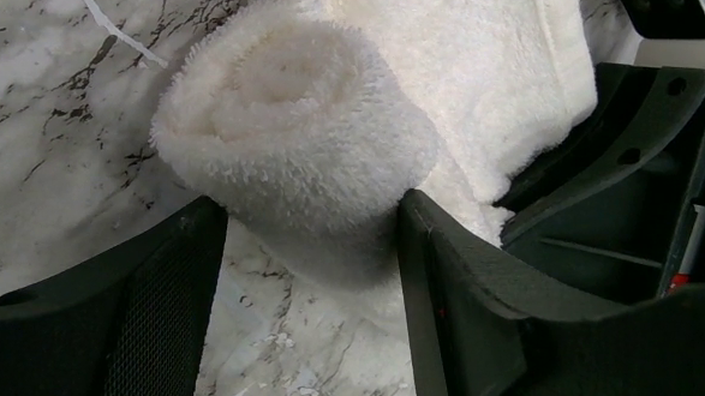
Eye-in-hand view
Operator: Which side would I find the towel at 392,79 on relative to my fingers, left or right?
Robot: Right.
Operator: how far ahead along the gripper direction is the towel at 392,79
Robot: 1.4cm.
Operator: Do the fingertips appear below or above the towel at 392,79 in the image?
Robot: Below.
